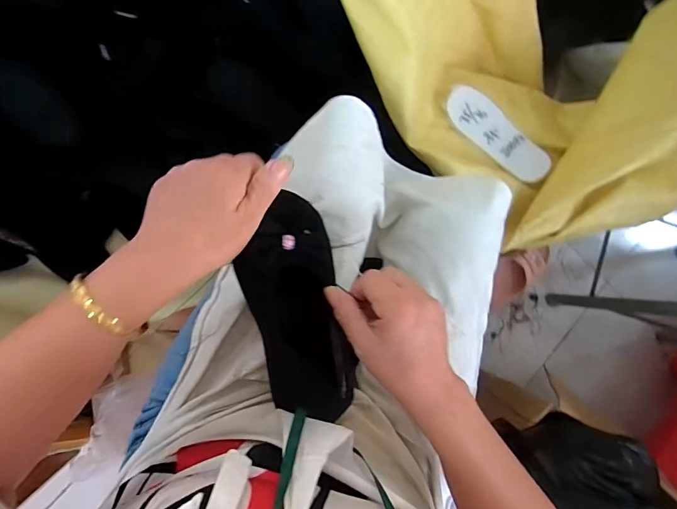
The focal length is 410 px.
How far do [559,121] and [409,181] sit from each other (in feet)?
1.241

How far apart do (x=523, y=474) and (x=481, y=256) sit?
0.215 m

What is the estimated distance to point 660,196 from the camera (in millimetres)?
565

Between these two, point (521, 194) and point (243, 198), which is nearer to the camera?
point (243, 198)

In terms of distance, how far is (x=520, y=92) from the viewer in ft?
2.340

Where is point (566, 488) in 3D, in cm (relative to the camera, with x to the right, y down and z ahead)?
(31.1, 31.9, 56.0)

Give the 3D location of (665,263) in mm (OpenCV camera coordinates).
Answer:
(859, 24, 1078)

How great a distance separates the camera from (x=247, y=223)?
30.5 cm

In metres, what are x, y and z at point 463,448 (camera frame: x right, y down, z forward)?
(0.099, 0.153, 0.324)

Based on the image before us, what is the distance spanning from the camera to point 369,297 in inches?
13.40

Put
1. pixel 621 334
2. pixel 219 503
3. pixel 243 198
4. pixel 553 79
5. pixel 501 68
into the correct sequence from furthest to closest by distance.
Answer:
pixel 621 334 → pixel 553 79 → pixel 501 68 → pixel 243 198 → pixel 219 503

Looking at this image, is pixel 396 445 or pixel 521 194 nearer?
pixel 396 445

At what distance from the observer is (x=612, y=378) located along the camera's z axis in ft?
3.502

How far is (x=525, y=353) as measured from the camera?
0.939m

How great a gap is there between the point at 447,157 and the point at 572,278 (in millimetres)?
576

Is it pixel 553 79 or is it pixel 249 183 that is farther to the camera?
pixel 553 79

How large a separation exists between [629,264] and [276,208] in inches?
39.76

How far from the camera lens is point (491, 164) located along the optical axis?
0.657 meters

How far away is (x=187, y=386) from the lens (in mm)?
421

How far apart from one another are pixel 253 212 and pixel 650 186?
558 mm

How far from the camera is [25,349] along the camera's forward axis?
270 mm

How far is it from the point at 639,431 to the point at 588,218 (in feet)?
2.455

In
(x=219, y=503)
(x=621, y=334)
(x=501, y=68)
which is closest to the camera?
(x=219, y=503)
